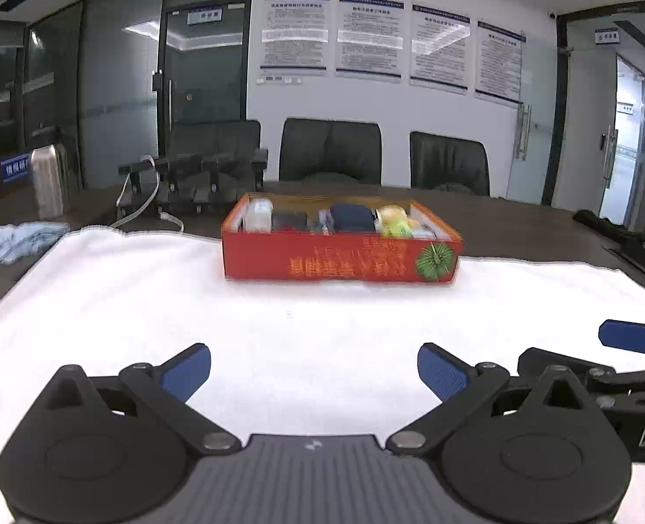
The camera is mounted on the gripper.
Operator: Locate a white container and estimate the distance from the camera (meters). Write "missing" for anything that's not in the picture.
Robot: (x=259, y=216), 0.505 m
Operator: Give a pixel on the white cloth, and its distance along the optical axis in meters. Write "missing" for anything that's not in the picture.
Robot: (x=151, y=295), 0.372 m
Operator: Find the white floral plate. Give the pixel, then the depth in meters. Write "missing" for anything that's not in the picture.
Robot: missing
Operator: Where in the image can you see the red box? Write "missing" for anything that's not in the picture.
Robot: (x=341, y=251)
